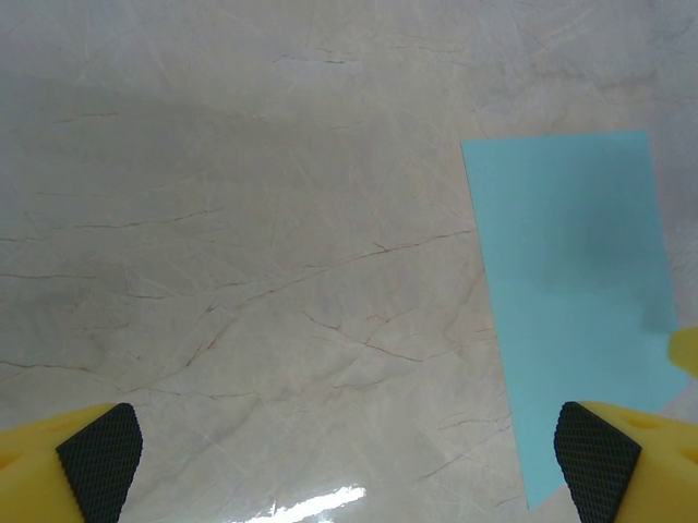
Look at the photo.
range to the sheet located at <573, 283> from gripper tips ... 8.1 in.
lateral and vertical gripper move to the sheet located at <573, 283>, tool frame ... Right by 5.3 in / down by 1.9 in.
